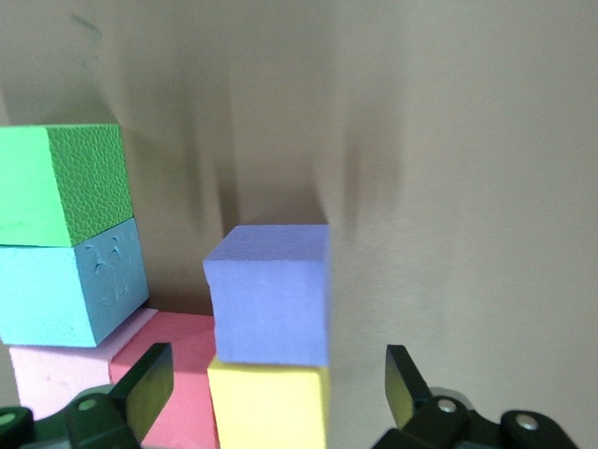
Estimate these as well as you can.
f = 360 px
> Give a pixel on the green cube, and its distance along the optical axis in centimeters.
(61, 182), 17.8 cm
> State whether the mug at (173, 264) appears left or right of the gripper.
not found
> How far forward must the end effector still travel before its fingertips draw even with the purple cube at (269, 293), in centimeters?
1.6 cm
> Does the ray from the fingers go within 5 cm of the light blue cube at (70, 280)? Return a boolean.
false
